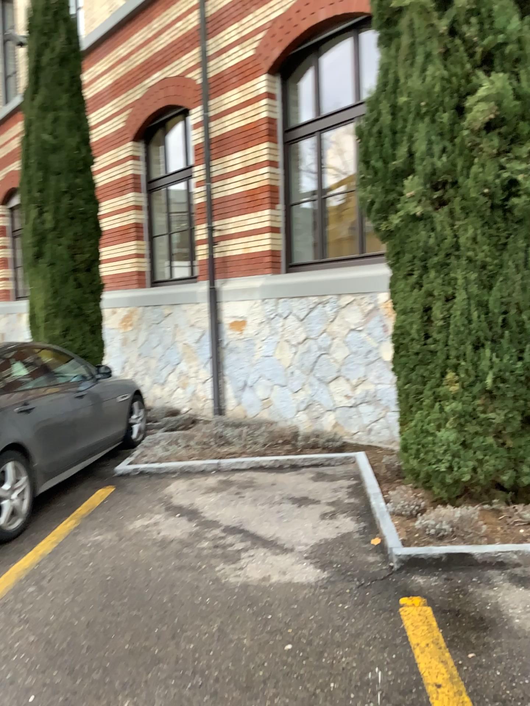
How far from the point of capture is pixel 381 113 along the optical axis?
3.61m

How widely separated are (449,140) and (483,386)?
1397 mm

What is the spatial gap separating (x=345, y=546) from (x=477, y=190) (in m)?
2.21

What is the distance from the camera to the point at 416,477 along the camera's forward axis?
12.2 feet

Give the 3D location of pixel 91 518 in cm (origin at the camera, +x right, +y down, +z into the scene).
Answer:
(-131, 132, 445)

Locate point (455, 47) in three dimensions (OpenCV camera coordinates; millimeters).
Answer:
(1054, -1643, 3217)

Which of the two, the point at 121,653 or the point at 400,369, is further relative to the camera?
the point at 400,369

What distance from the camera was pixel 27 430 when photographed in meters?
4.45

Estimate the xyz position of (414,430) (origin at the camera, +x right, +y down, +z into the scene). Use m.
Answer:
(0.94, 0.53, 3.64)

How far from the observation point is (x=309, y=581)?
3.15 meters

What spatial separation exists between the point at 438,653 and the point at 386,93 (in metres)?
3.05

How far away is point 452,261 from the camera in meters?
3.33

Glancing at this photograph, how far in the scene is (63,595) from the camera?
10.5 ft

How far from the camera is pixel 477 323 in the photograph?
3.33 meters

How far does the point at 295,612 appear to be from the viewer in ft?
9.35

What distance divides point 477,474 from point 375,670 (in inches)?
59.1

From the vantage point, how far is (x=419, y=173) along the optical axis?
11.0 feet

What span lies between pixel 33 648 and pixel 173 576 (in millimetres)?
861

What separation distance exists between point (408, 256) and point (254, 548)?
204 cm

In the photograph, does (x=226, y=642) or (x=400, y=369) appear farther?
(x=400, y=369)

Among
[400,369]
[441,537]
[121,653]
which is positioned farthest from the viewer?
[400,369]

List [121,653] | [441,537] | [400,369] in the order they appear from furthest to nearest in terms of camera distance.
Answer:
[400,369]
[441,537]
[121,653]
